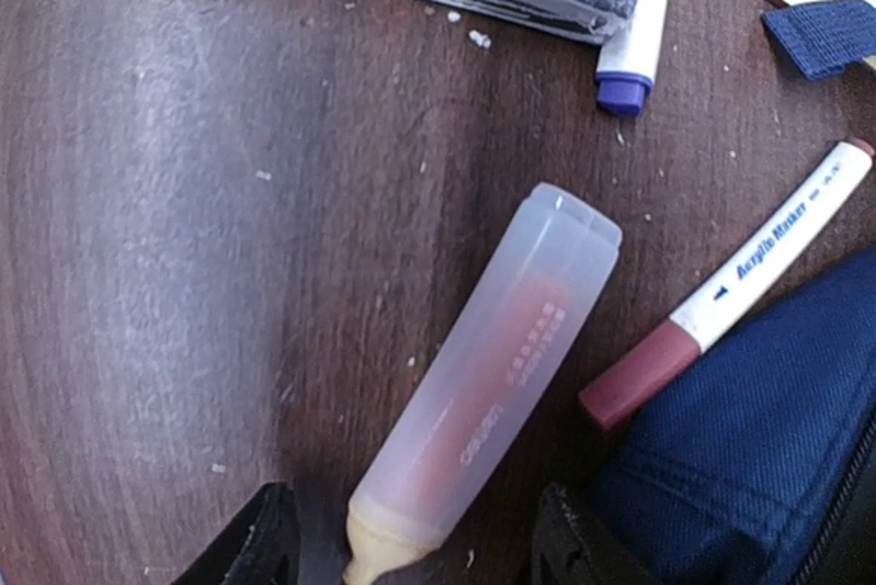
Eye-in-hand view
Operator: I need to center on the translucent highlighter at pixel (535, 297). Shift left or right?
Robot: The translucent highlighter at pixel (535, 297)? right.
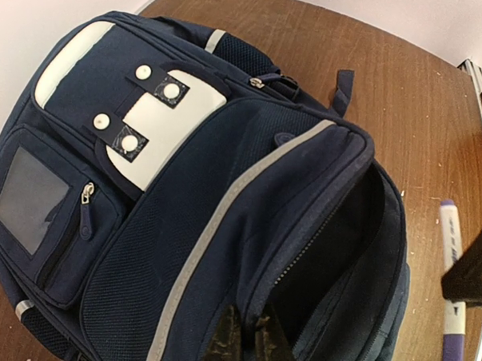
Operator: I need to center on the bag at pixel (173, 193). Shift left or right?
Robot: The bag at pixel (173, 193)? left.
